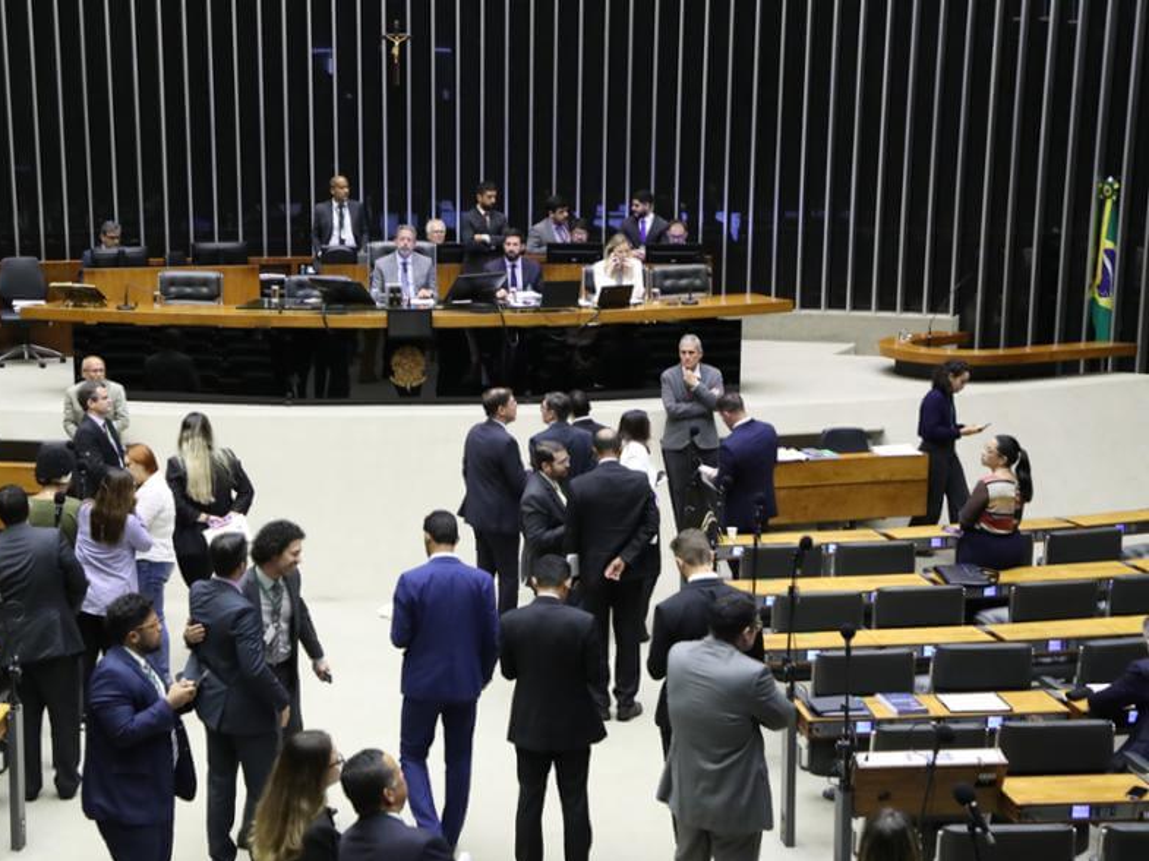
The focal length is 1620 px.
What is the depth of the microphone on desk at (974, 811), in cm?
443.0
